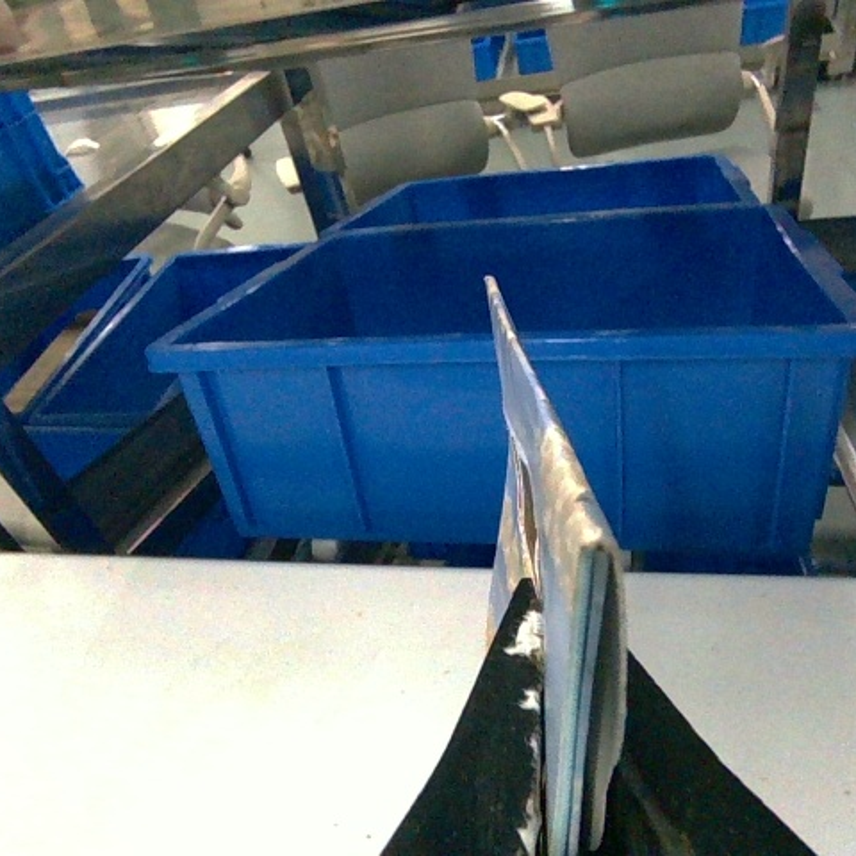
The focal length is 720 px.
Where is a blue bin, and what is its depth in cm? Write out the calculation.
Pixel: (368, 444)
Opposite edges: (150, 363), (845, 382)
Span in pixels = sqrt((845 - 150)^2 + (382 - 363)^2) = 695 px
Actual span ≈ 45.1 cm
Depth = focal length * actual span / span in pixels = 720 * 45.1 / 695 = 46.7 cm
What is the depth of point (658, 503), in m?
0.480
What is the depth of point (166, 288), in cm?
133.1
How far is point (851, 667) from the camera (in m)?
0.364
